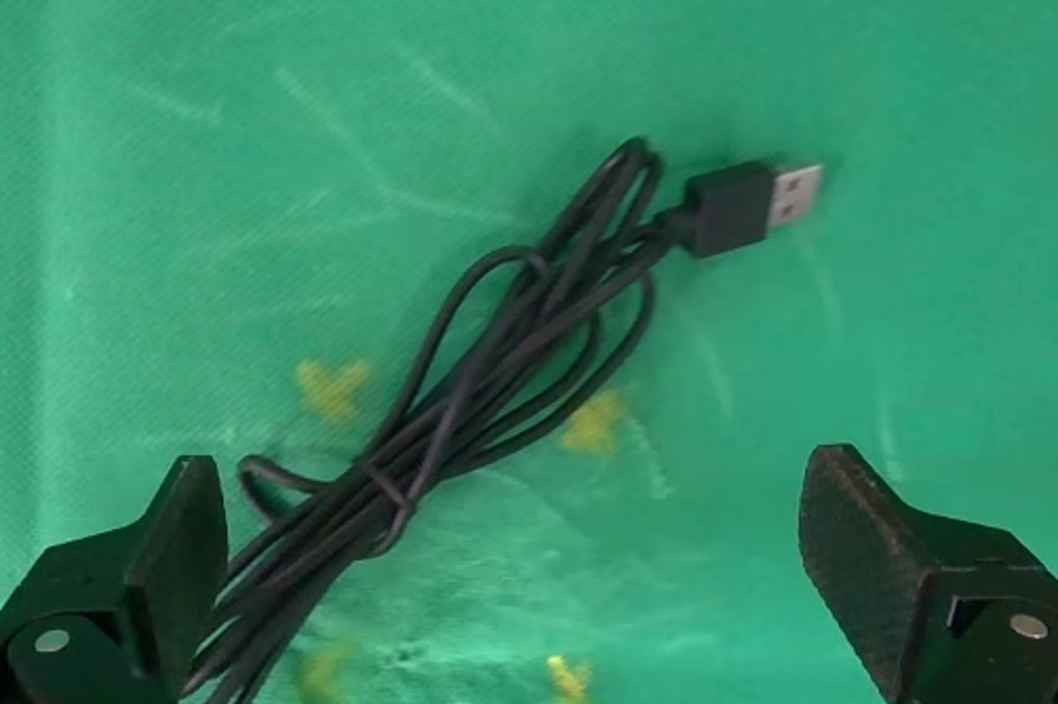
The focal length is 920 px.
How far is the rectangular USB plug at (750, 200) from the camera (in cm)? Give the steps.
Actual span ≈ 1.6 cm
Edge pixels: (740, 165), (762, 240)
Span in the image = √((762 - 740)² + (240 - 165)²) = 78 px
Depth = focal length · actual span / span in the image = 920 · 1.6 / 78 = 18.9 cm
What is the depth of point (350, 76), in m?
0.175
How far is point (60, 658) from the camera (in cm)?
9.6
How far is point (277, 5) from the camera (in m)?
0.171
